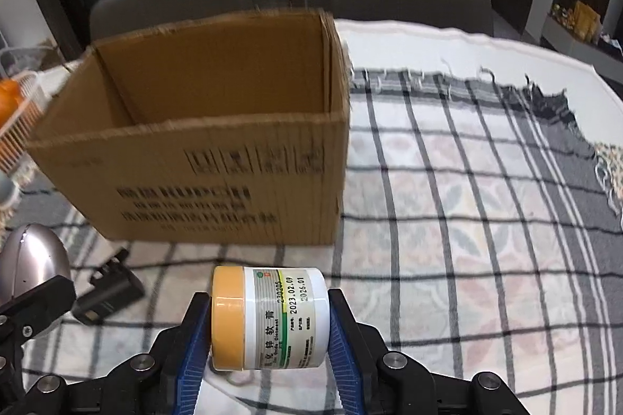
Is the cardboard box @ (212, 129) farther from the left or right edge of the photo? Right.
Suppose a fan blew on the cardboard box @ (212, 129) from the side that faces away from the centre of the picture. Which way would it get pushed, right or left? Right.
If each had a box made to fit it snugly and you swapped their boxes, which would not fit in its new box, the cardboard box @ (212, 129) or the yellow lid? The cardboard box.
In a smallest-to-largest lineup, would putting the cardboard box @ (212, 129) after the yellow lid be a mistake? No.
